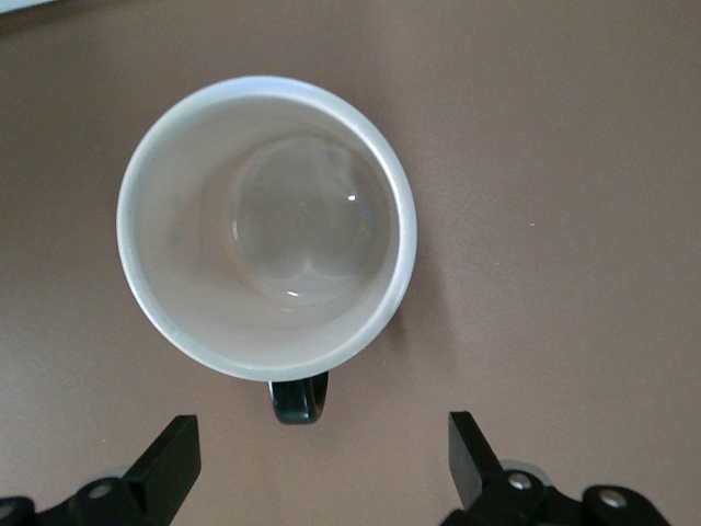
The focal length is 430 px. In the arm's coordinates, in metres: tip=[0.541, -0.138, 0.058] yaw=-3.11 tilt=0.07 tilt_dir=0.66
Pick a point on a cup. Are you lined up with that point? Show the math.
Cup: pixel (266, 216)
Where the gripper would land: (326, 413)
Offset right in the picture ≈ -0.036 m
Offset up in the picture ≈ 0.076 m
Picture right, in the arm's axes = (cos(yaw), sin(yaw)) = (cos(-3.11), sin(-3.11)) = (-1.000, -0.032)
Picture up, in the arm's axes = (-sin(yaw), cos(yaw)) = (0.032, -1.000)
Move = offset right · picture right + offset up · picture up = -0.036 · (-1.000, -0.032) + 0.076 · (0.032, -1.000) = (0.038, -0.075) m
Goal = tip + move = (0.541, -0.138) + (0.038, -0.075) = (0.579, -0.213) m
Length of the move = √(0.038² + (-0.075)²) = 0.084 m
Lined up (within 0.02 m)? 0.084 ≥ 0.02, so no
